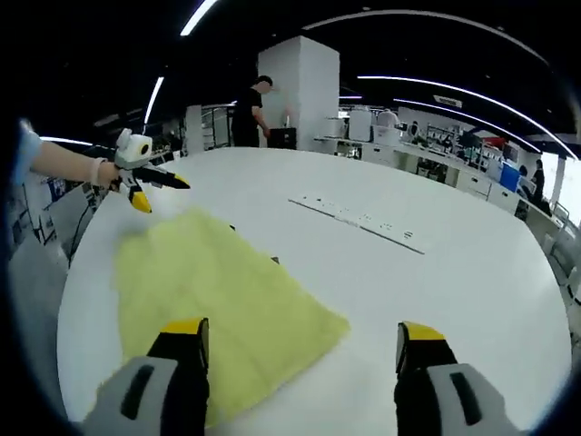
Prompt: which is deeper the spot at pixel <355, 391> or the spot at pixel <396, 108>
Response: The spot at pixel <396, 108>

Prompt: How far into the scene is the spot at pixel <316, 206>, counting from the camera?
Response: Roughly 382 mm

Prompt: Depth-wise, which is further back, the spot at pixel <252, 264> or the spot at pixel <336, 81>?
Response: The spot at pixel <336, 81>

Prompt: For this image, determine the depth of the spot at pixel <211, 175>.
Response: Roughly 647 mm

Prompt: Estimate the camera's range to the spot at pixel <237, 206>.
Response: Roughly 393 mm

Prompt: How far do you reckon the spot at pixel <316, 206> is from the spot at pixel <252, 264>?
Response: Roughly 199 mm

